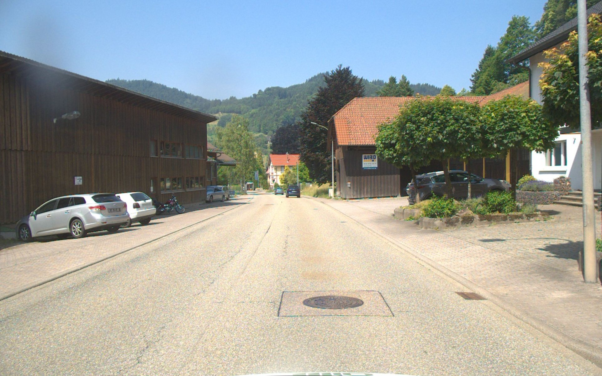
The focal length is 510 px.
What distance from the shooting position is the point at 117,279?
8959 millimetres

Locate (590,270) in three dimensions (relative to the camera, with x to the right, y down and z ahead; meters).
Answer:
(4.06, 1.16, 7.24)

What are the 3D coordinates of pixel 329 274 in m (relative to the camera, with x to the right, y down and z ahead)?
(0.41, 1.49, 8.83)

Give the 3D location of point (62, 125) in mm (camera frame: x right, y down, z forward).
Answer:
(-11763, -2750, 24445)

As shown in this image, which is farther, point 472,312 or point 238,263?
point 238,263

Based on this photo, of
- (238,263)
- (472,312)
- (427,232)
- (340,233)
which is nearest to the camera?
(472,312)

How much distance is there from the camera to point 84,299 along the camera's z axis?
7.27 meters

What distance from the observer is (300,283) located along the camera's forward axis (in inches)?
316

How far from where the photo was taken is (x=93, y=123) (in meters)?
27.0

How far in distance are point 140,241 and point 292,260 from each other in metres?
6.60

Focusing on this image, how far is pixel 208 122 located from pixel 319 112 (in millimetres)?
19100

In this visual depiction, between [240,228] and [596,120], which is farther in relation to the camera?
[240,228]

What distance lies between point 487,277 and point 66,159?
2225cm

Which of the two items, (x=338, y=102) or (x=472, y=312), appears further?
(x=338, y=102)

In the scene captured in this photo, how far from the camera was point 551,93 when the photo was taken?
8229mm

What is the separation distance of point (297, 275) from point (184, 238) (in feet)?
26.9

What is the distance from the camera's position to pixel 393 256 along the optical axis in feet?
36.4

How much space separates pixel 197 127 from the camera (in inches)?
1630

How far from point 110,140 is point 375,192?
23.4 m

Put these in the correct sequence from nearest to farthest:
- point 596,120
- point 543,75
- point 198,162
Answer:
point 543,75 → point 596,120 → point 198,162

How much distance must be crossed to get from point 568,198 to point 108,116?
23389 mm

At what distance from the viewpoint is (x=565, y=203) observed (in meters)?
19.3

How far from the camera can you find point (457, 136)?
14898 millimetres
